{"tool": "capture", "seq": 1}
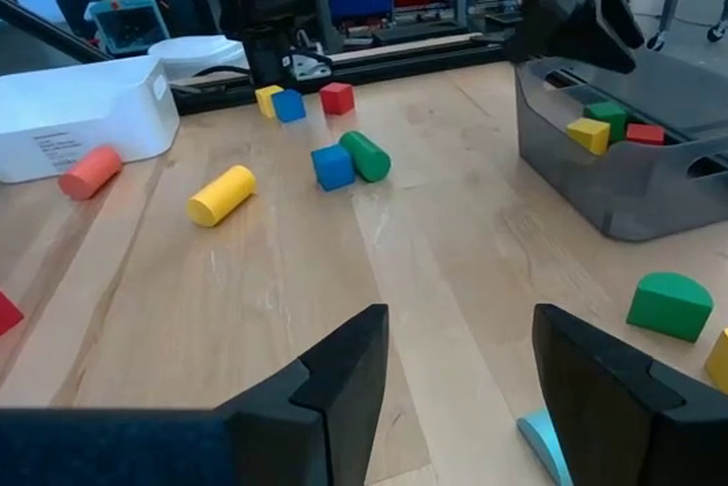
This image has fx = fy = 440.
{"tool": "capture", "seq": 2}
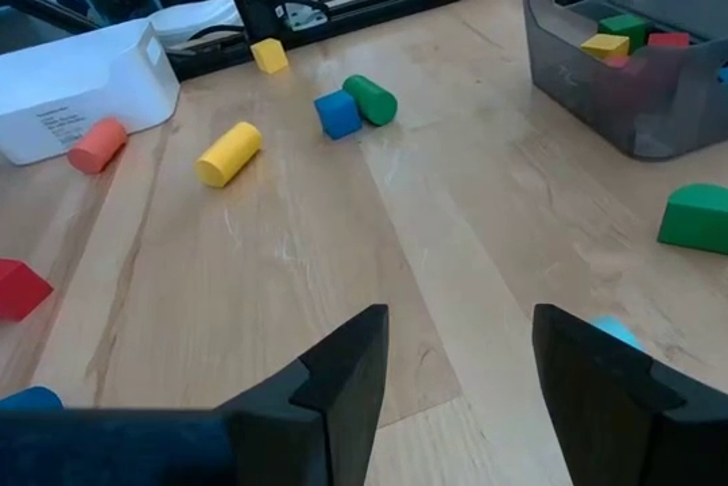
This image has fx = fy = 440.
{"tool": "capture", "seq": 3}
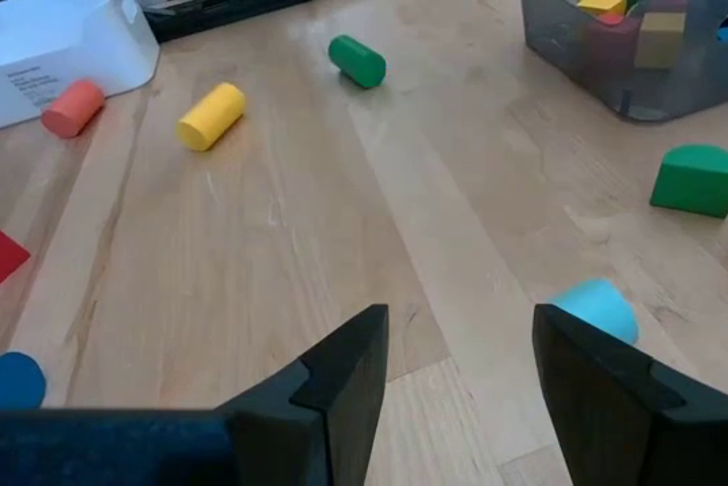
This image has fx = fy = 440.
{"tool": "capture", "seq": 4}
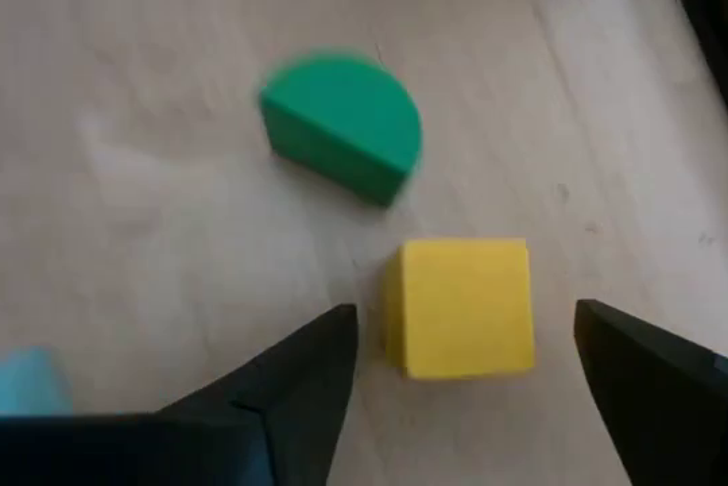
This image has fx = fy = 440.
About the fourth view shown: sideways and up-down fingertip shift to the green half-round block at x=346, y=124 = Left: 2.7cm, then up: 4.7cm.
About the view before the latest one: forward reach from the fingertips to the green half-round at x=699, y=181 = 12.7cm.
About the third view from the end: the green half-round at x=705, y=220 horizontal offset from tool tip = Right: 14.1cm.
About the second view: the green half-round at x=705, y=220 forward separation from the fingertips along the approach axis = 12.4cm.
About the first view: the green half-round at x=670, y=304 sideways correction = Right: 13.1cm.
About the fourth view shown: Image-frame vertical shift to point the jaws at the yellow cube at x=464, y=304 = Up.
